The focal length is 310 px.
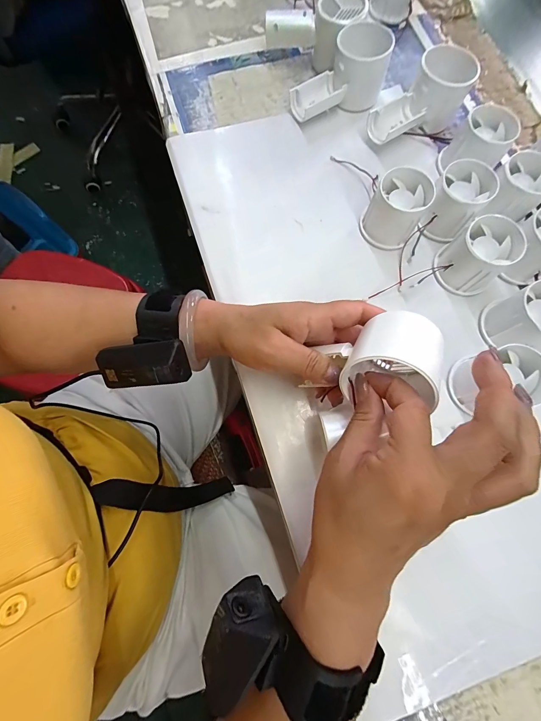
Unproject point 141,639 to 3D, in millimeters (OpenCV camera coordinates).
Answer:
(-122, 265, 293)

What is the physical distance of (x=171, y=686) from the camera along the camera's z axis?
0.33 metres

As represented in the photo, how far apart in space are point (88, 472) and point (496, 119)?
539mm

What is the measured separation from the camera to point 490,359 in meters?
0.17

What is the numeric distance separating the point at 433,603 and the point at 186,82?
0.59 metres

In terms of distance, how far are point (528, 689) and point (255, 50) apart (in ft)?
2.26

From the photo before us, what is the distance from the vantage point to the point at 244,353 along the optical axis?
0.23 meters

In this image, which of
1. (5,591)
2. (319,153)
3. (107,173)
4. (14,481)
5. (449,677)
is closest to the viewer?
(5,591)

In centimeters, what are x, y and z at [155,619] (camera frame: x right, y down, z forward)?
(-11.3, 25.3, 30.2)

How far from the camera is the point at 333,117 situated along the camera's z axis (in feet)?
1.19

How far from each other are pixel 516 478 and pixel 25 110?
6.071ft

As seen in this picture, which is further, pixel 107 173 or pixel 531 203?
pixel 107 173

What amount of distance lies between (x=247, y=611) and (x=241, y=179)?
37.7 centimetres

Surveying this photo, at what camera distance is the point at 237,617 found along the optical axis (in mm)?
161

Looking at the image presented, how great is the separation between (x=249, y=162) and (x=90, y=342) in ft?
0.84

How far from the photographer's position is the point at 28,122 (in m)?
1.26

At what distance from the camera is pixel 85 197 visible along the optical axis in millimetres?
1199

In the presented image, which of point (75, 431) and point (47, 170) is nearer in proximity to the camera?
point (75, 431)

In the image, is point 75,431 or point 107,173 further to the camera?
point 107,173

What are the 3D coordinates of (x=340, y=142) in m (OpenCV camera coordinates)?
(0.080, -0.250, 0.353)

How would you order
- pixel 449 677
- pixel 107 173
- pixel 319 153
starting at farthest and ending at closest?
pixel 107 173
pixel 319 153
pixel 449 677

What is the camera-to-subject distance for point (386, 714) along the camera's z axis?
0.22 metres

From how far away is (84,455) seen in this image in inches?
12.18
